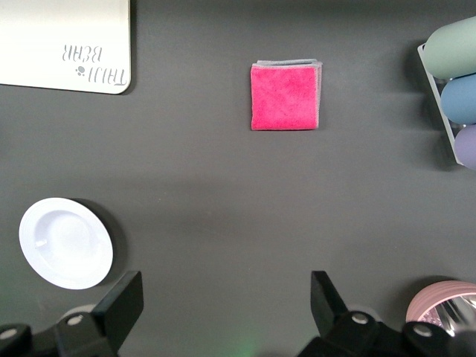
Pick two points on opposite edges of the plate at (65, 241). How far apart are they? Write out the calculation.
Real span: about 22.0 cm
Opposite edges: (30, 207), (102, 279)
Span in pixels = sqrt((102 - 30)^2 + (279 - 207)^2) = 102 px
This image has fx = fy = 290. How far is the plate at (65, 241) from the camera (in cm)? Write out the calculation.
Distance = focal length * real span / span in pixels = 290 * 22.0 / 102 = 62.5 cm
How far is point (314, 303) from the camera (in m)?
0.141
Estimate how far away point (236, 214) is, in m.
0.594
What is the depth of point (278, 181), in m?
0.567
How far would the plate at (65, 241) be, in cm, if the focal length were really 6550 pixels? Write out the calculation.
Distance = focal length * real span / span in pixels = 6550 * 22.0 / 102 = 1412.7 cm
